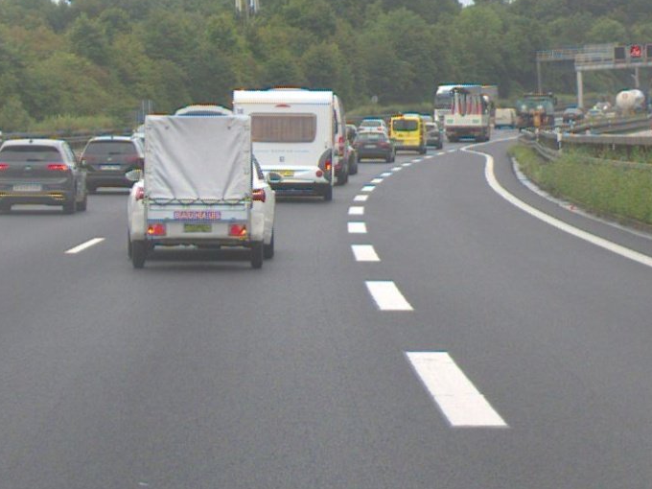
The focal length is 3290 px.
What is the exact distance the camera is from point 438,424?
17902 mm

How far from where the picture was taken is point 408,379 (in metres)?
20.8

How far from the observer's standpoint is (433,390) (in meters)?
20.0

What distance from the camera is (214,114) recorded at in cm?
3740
